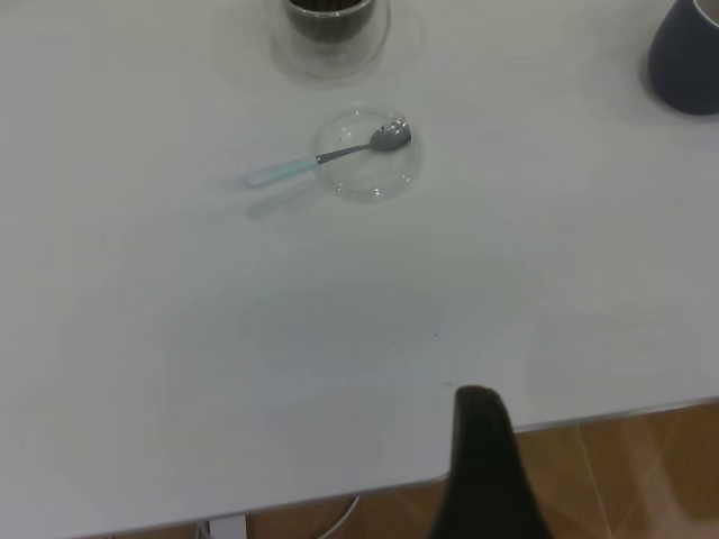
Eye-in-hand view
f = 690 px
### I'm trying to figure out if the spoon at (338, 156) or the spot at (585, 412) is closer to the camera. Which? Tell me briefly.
Looks like the spot at (585, 412).

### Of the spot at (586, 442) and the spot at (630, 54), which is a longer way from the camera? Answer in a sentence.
The spot at (586, 442) is farther.

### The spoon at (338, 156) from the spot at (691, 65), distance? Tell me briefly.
Around 28 cm, point to point.

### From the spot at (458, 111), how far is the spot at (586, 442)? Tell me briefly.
Close to 88 cm.

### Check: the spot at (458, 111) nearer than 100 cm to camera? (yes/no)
yes

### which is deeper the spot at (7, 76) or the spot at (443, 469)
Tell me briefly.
Probably the spot at (7, 76).

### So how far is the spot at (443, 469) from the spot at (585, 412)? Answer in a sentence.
It's about 41 cm.

